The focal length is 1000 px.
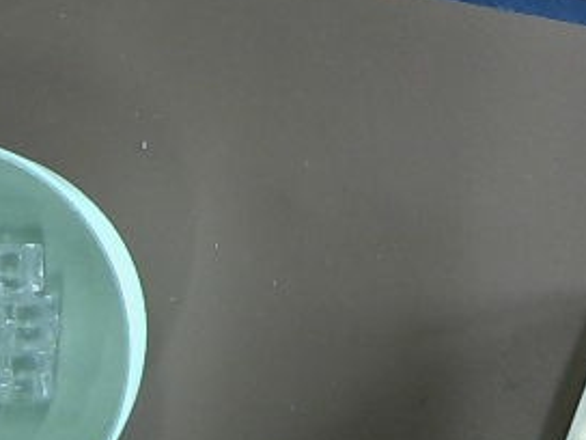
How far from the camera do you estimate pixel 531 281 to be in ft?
1.171

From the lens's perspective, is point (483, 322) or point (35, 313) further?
point (35, 313)

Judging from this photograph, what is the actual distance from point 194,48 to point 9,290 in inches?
4.43

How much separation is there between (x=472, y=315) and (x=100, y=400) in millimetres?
139

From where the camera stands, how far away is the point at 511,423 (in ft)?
1.192

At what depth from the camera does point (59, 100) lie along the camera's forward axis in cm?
39.1

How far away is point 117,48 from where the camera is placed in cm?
38.4

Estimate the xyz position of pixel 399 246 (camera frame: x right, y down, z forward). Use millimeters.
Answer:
(39, 10, 367)

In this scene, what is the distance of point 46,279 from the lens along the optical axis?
391mm

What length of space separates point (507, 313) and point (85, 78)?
18.1 cm

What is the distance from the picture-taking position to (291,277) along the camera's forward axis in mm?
377

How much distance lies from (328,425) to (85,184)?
12.9 centimetres

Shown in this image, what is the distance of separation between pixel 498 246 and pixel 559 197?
28 mm

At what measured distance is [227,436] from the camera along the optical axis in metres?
0.388

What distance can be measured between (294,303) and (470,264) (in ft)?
0.221

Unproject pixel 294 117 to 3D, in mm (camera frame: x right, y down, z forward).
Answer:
(0, -38, 371)

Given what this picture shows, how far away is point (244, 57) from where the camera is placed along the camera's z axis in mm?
373

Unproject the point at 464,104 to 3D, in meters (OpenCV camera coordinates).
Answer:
(0.062, -0.042, 0.356)

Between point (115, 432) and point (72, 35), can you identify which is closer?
point (115, 432)

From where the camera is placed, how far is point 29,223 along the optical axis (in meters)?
0.390

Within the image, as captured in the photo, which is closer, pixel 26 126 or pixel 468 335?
pixel 468 335
